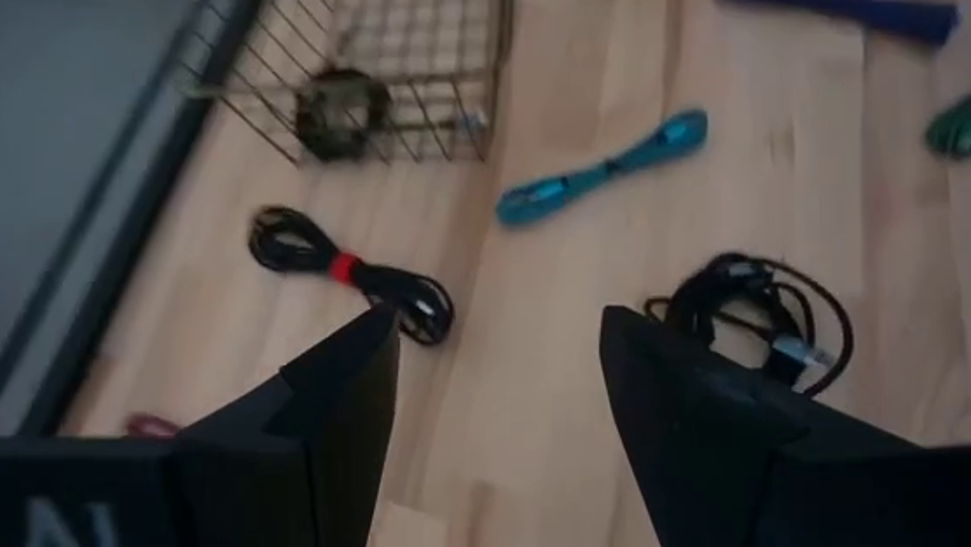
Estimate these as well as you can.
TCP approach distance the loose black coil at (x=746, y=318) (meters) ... 0.226
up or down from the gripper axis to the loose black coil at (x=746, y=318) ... down
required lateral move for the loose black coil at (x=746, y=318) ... right
